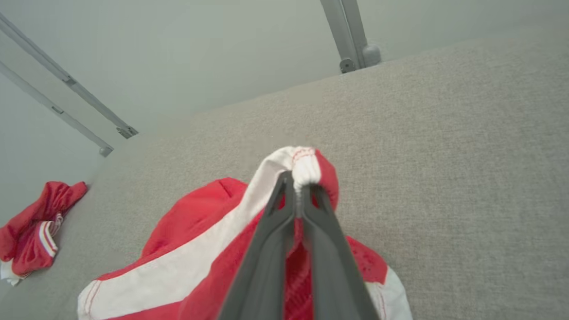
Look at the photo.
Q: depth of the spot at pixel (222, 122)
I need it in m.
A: Approximately 0.421 metres
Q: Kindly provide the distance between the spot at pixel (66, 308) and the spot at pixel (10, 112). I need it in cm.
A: Approximately 84.0 centimetres
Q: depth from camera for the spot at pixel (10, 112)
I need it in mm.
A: Approximately 788 millimetres
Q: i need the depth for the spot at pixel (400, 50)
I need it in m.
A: Approximately 0.586 metres
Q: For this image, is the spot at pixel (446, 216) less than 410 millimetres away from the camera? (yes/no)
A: Yes
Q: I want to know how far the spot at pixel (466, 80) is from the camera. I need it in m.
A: Approximately 0.245 metres
